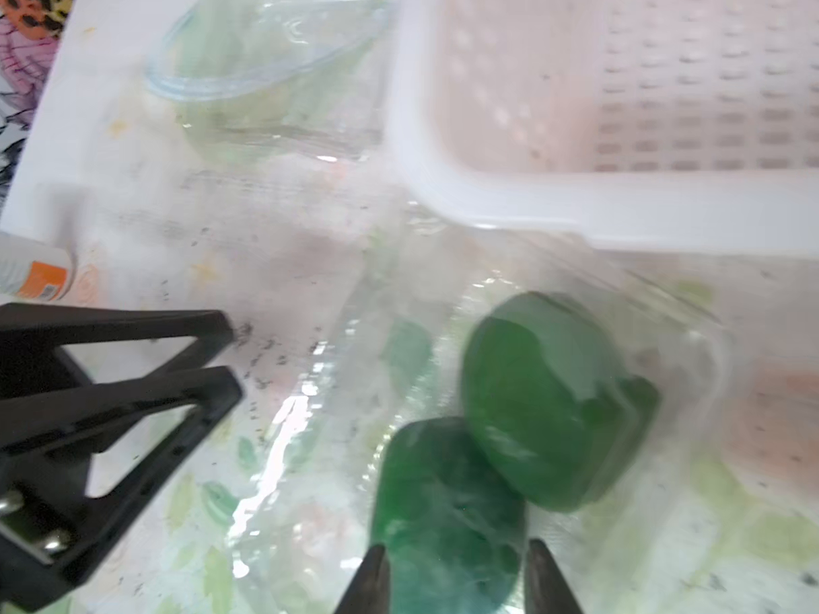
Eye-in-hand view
Operator: which way do i move the gripper sideways to line up with the container near (811, 68)?
Robot: Right.
Operator: Looking at this image, if the gripper moves 7 centimeters forward, will the fingertips stop short of the container near (811, 68)?
Robot: Yes.
